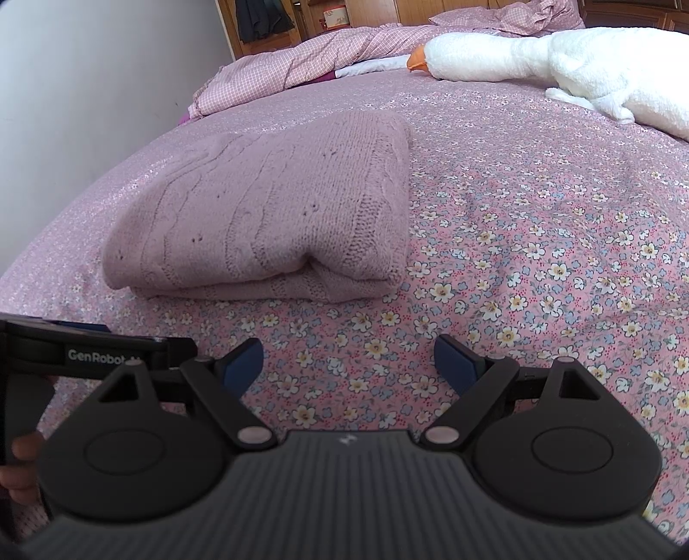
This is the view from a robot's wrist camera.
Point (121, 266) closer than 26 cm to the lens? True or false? true
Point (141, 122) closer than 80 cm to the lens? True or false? false
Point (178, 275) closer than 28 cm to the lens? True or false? true
